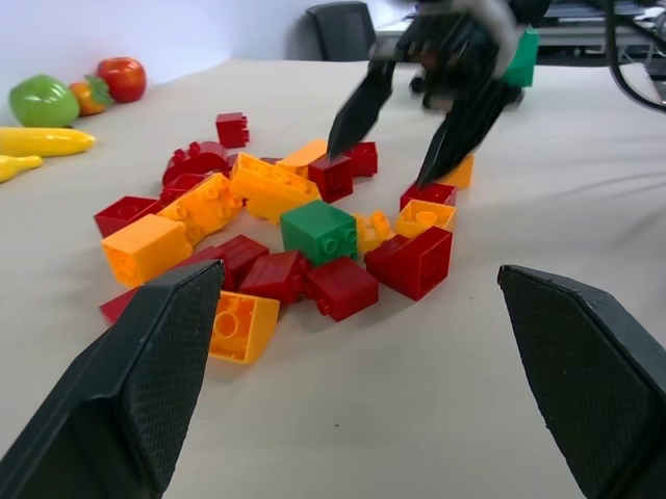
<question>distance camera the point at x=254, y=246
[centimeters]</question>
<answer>The point at x=254, y=246 sits about 25.8 centimeters away.</answer>
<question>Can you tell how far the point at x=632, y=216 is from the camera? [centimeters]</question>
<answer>That's 28.7 centimeters.</answer>
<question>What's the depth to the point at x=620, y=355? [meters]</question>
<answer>0.062 meters or so.</answer>
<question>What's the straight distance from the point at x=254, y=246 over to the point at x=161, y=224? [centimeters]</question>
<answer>Straight line: 5.9 centimeters.</answer>
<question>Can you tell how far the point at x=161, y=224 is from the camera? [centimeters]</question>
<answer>Approximately 25.6 centimeters.</answer>
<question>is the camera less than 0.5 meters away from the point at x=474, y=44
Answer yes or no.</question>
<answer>Yes</answer>
